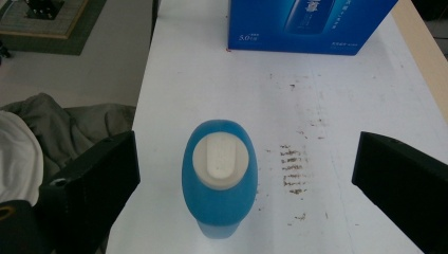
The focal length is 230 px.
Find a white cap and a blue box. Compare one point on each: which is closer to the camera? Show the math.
White cap: at (220, 152), depth ≈ 12.7 cm
Blue box: at (321, 26), depth ≈ 38.0 cm
Comparison: 12.7 < 38.0
Closer: white cap
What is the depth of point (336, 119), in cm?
36.9
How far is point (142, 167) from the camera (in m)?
0.321
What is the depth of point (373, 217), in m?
0.300
